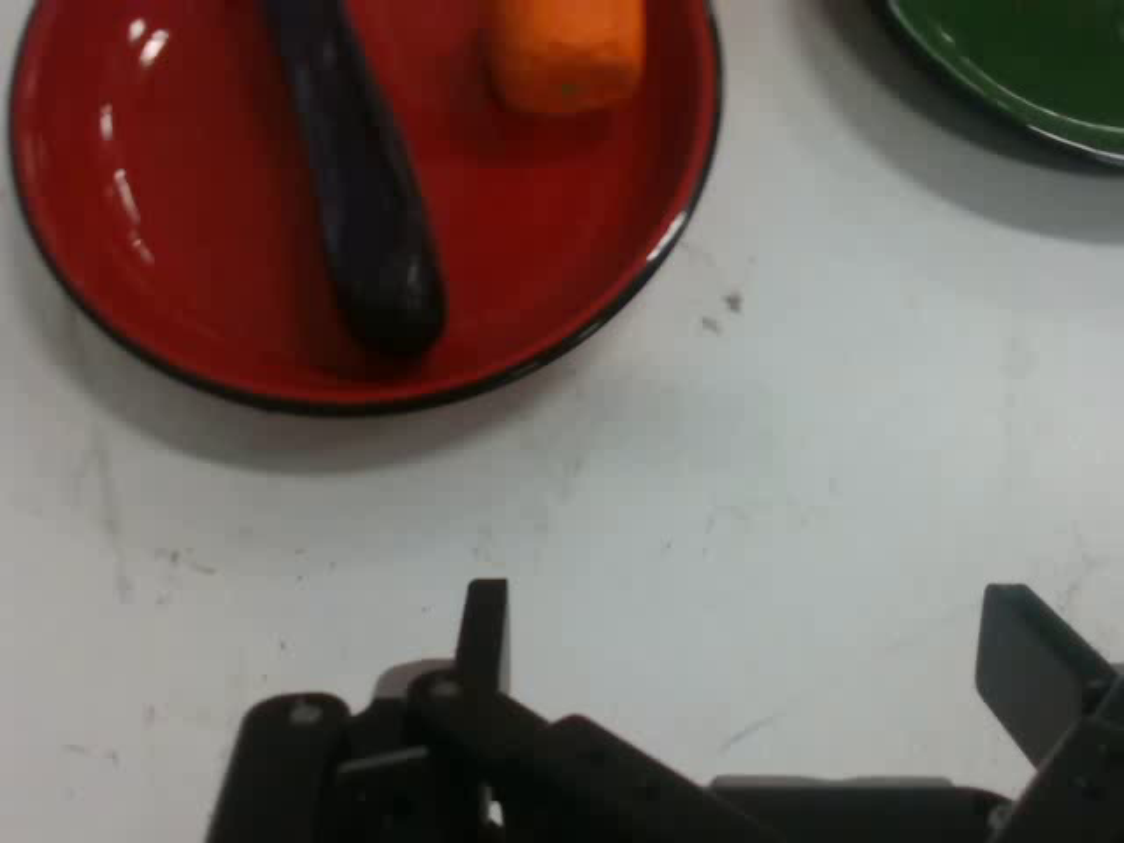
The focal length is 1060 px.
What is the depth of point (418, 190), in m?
0.352
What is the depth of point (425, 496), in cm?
35.6
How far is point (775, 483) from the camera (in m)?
0.355
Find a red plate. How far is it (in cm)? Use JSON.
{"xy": [165, 183], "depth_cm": 38.4}
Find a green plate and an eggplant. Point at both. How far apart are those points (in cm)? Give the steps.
Green plate: at (1040, 60), depth ≈ 38.9 cm
Eggplant: at (383, 264), depth ≈ 33.3 cm
Difference across the image ≈ 24.4 cm
Depth difference = 38.9 - 33.3 = 5.6 cm
Total distance = √(difference across the image² + depth difference²) = √(24.4² + 5.6²) = 25.0 cm
